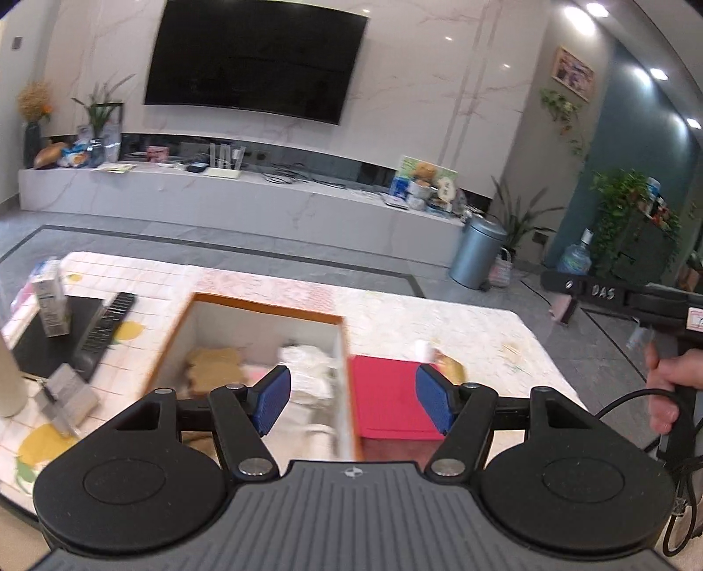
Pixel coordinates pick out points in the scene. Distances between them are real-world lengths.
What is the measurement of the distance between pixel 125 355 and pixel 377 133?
1784mm

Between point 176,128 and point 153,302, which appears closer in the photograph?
point 153,302

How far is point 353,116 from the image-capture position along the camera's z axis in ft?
5.56

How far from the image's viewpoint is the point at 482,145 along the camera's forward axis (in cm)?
186.8

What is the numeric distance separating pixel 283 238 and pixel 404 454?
5.339 ft

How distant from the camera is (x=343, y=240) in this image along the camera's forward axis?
73.09 inches

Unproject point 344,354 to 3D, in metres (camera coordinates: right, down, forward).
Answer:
(-0.011, 0.069, 0.378)

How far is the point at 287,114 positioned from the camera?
5.109 feet

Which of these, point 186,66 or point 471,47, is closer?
point 186,66

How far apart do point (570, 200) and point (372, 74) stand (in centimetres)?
181.1

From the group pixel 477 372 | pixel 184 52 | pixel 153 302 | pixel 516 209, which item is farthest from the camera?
pixel 516 209

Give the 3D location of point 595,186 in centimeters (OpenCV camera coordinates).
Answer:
(192.2, -86.1, 199.0)

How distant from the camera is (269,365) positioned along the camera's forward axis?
1.528 feet

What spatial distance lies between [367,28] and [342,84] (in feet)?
1.33

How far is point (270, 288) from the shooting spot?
2.137 feet

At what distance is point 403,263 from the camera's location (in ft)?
6.35

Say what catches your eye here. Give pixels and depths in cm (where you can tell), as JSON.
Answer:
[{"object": "carton", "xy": [51, 299]}, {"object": "remote control", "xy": [106, 334], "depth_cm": 40.1}, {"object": "tan folded cloth", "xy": [218, 367], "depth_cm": 38.0}, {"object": "white crumpled cloth", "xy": [310, 365], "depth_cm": 39.7}, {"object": "desk", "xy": [475, 325], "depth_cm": 72.6}, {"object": "red flat folder", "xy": [387, 395], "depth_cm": 33.1}]

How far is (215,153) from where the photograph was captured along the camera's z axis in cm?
164.8
